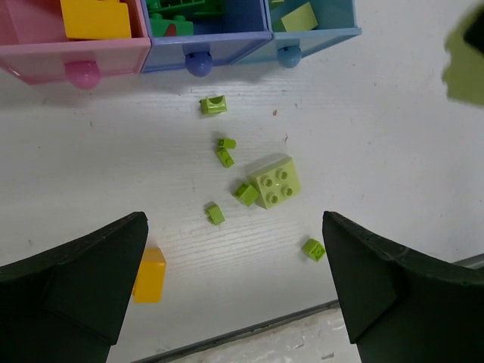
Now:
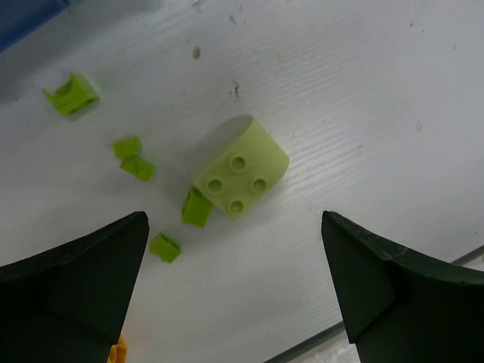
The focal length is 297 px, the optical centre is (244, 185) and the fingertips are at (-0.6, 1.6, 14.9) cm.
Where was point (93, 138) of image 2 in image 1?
[206, 132]
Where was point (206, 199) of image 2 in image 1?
[258, 189]
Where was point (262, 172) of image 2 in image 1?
[292, 185]
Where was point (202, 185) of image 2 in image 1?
[260, 180]
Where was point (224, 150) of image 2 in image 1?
[276, 166]
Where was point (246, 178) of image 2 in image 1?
[283, 185]
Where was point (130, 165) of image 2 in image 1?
[224, 155]
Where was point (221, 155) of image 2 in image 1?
[275, 168]
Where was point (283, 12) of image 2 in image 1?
[318, 112]
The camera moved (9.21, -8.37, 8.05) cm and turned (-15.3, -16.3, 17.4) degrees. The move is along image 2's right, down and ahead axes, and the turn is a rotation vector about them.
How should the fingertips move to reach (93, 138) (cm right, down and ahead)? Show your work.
Match in image 1: (206, 132)
Lens distortion: small
With the camera's turn undone = (206, 132) rotated by (15.3, 16.3, -17.4) degrees = (262, 47)
Disparity in x = 262 - 93 = 169 px
Pixels from centre = 262 - 244 = 18 px
Depth = (focal length · move right - pixels from centre · move ahead) / disparity = (297 · 9.21 - 18 · 8.05) / 169 = (2735.37 - 144.9) / 169 = 2590.47 / 169 = 15.3 cm
Right of the camera = (x - centre x) · depth / focal length = (93 - 244) · 15.3 / 297 = -7.8 cm
Down from the camera = (y - centre y) · depth / focal length = (138 - 185) · 15.3 / 297 = -2.4 cm
From the fingertips = (right, down, depth) - fingertips = (-7.8, -2.4, 15.3) - (-0.6, 1.6, 14.9) = (-7.2, -4.0, 0.4) cm
Would the fingertips close on that exact spot? no
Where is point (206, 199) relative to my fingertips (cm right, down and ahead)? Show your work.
Match in image 1: (258, 189)
Lens distortion: small
With the camera's turn undone = (258, 189) rotated by (15.3, 16.3, -17.4) degrees = (335, 88)
Disparity in x = 335 - 206 = 129 px
Pixels from centre = 335 - 244 = 91 px
Depth = (focal length · move right - pixels from centre · move ahead) / disparity = (297 · 9.21 - 91 · 8.05) / 129 = (2735.37 - 732.55) / 129 = 2002.82 / 129 = 15.5 cm
Right of the camera = (x - centre x) · depth / focal length = (206 - 244) · 15.5 / 297 = -2.0 cm
Down from the camera = (y - centre y) · depth / focal length = (199 - 185) · 15.5 / 297 = 0.7 cm
From the fingertips = (right, down, depth) - fingertips = (-2.0, 0.7, 15.5) - (-0.6, 1.6, 14.9) = (-1.4, -0.9, 0.6) cm
Would the fingertips close on that exact spot? maybe
